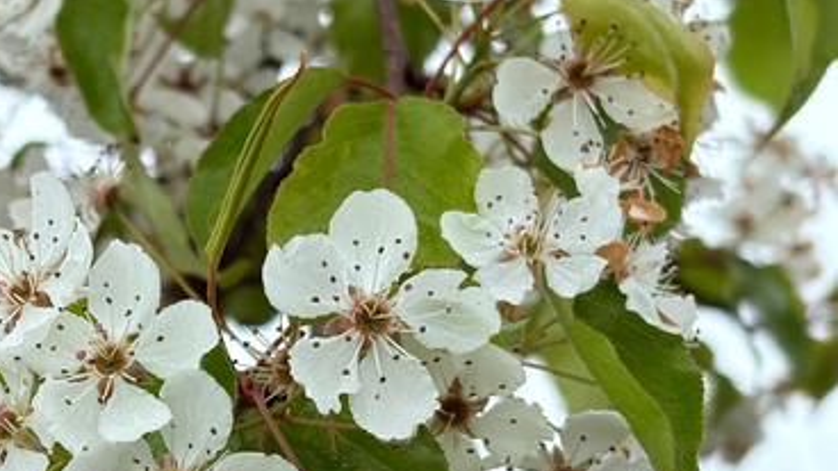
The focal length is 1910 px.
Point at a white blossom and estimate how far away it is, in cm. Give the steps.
Position in the image: (372, 312)
Edge pixels: (338, 210), (413, 431)
Size in the image = sqrt((413 - 338)^2 + (431 - 210)^2) = 233 px
Real size ≈ 2.5 cm
Distance = focal length * real size / size in the image = 1910 * 2.5 / 233 = 20.5 cm
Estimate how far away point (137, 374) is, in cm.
20.6
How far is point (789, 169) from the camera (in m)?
0.47
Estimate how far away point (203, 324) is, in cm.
20.0
